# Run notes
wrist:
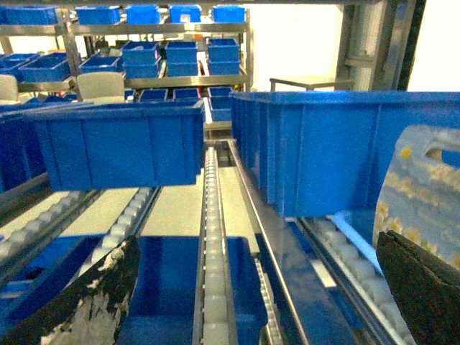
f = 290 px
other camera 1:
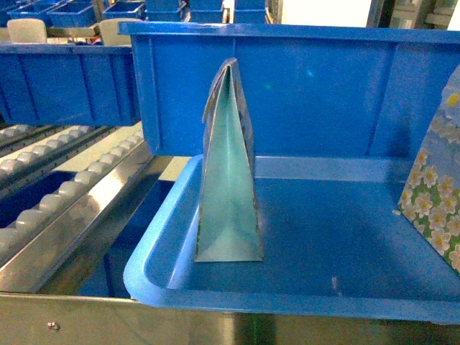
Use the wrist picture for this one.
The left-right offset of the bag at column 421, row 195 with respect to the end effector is 0.163 m to the right.
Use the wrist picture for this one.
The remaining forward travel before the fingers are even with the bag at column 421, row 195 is 0.146 m.
